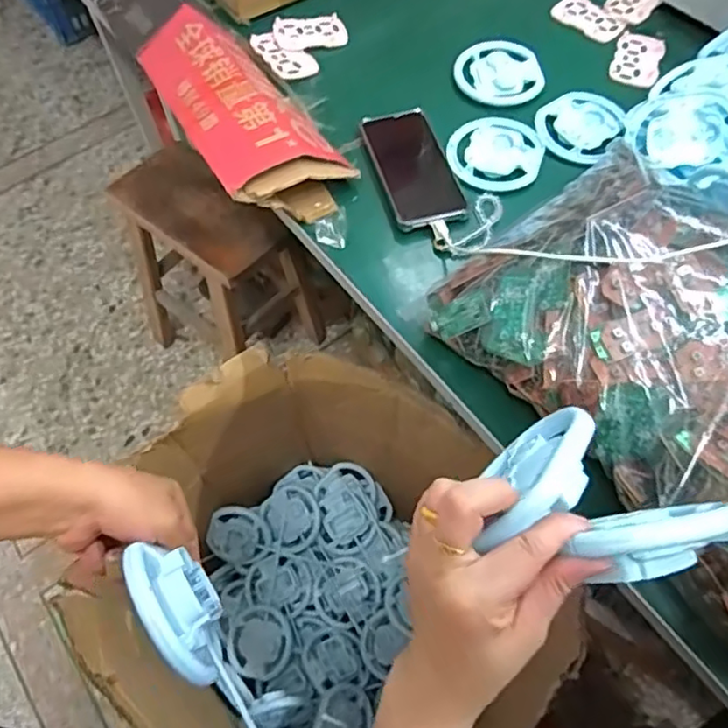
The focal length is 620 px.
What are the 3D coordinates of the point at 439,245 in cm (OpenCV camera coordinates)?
(7.7, -12.0, 63.2)

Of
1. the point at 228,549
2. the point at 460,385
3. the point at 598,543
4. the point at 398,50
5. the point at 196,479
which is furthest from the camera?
the point at 228,549

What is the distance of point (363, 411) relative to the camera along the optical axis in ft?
2.817

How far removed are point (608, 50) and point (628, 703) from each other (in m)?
1.068

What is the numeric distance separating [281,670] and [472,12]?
0.959 meters

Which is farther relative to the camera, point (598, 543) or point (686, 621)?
point (686, 621)

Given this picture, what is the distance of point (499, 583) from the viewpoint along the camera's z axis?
0.287 meters

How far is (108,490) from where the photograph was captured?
0.397m

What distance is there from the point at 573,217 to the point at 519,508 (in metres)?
0.309

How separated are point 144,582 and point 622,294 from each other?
1.286 feet

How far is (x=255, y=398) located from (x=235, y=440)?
4.94 inches

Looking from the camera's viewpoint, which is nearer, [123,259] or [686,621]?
[686,621]

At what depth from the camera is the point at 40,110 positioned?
5.980ft

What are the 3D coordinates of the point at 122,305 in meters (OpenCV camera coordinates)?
(-0.576, -0.139, 1.489)

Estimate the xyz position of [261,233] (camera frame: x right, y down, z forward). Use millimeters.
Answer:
(-171, -218, 1037)

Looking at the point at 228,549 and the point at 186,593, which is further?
the point at 228,549

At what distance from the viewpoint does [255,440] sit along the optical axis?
0.901m

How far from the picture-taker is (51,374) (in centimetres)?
140.5

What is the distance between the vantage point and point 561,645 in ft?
1.990

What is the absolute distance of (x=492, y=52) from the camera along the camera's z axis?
0.769 m

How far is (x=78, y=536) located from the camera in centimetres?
40.1

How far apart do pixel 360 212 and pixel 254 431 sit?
370 millimetres

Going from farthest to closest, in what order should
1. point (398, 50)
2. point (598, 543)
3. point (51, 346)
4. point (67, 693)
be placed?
1. point (51, 346)
2. point (67, 693)
3. point (398, 50)
4. point (598, 543)
